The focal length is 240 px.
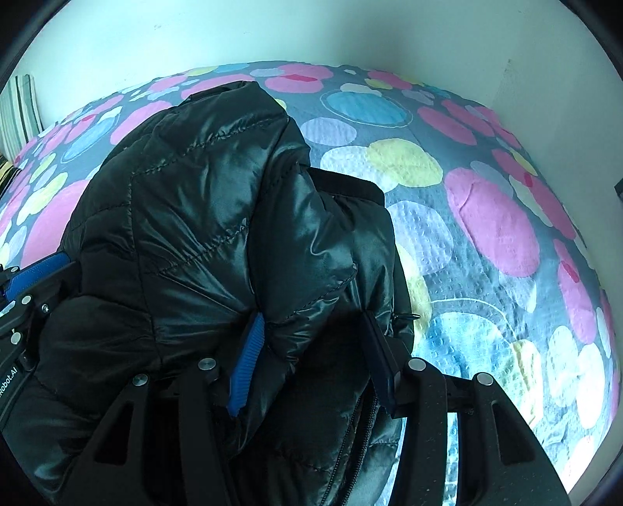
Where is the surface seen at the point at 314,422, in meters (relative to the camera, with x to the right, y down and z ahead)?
(0.000, 0.074, 0.090)

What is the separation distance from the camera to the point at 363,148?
26.4 cm

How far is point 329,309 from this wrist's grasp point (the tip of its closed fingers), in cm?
2.4

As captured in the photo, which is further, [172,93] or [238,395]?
[172,93]

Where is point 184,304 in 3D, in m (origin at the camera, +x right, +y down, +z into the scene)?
(-0.057, 0.020, 0.093)

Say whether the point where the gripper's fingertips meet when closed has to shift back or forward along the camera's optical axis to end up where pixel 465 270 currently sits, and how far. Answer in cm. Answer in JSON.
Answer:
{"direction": "forward", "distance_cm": 5.0}

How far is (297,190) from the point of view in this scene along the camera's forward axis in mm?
97

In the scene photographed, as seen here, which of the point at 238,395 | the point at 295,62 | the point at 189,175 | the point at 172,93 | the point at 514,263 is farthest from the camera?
the point at 295,62

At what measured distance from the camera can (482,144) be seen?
1.145 ft

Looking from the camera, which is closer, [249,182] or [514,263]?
[249,182]

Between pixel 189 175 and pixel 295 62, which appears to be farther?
pixel 295 62

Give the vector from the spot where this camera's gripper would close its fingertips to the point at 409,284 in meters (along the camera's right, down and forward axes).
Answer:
(0.070, -0.018, 0.039)

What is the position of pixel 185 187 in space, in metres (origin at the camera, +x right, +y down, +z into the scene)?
(-0.056, -0.031, 0.090)

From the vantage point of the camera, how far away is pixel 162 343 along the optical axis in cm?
8.7

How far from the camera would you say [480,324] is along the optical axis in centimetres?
15.0

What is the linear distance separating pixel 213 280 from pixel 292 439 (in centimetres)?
8.1

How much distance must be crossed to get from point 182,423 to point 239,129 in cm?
11.9

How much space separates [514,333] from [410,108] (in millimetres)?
425

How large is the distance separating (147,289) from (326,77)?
541 mm

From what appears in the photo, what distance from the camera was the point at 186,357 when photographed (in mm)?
90

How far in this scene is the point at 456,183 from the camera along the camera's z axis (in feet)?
0.817

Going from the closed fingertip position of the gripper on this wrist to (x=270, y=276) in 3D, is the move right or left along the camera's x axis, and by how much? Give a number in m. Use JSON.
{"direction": "left", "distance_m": 0.020}

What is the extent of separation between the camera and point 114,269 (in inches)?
3.14

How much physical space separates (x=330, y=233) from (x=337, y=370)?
64 mm

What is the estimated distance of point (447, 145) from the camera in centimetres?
30.6

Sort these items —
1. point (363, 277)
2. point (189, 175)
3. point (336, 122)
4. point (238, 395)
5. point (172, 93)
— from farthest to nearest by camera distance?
point (172, 93) → point (336, 122) → point (363, 277) → point (189, 175) → point (238, 395)

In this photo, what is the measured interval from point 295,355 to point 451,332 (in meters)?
0.113
